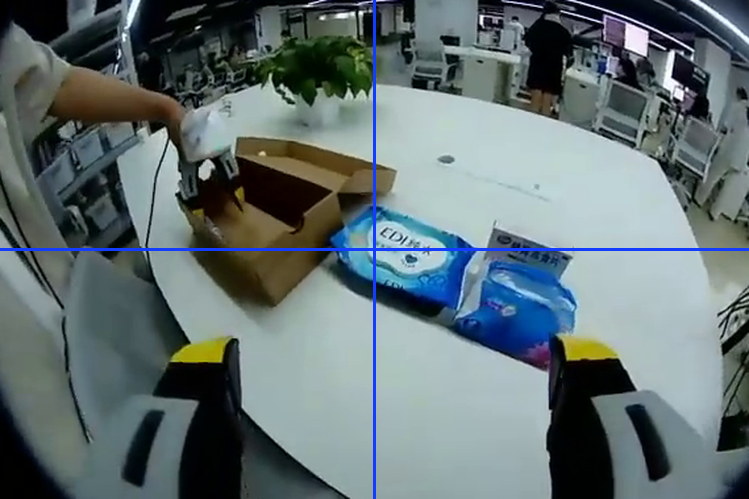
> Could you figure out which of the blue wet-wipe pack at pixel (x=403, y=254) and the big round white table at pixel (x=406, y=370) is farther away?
blue wet-wipe pack
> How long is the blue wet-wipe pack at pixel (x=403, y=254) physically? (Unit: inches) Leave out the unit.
6.8
